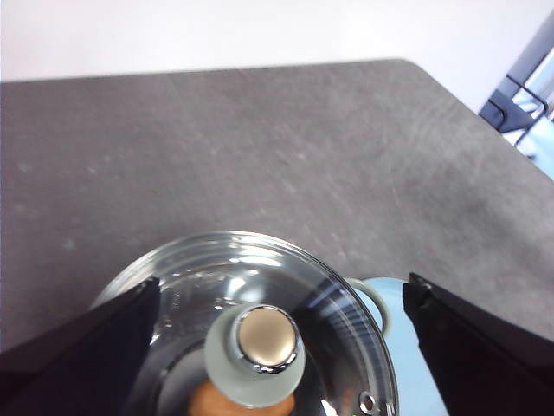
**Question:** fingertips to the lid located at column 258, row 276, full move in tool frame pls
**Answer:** Left by 0.024 m, then down by 0.121 m, then forward by 0.213 m.

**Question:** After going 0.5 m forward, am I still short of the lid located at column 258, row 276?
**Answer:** No.

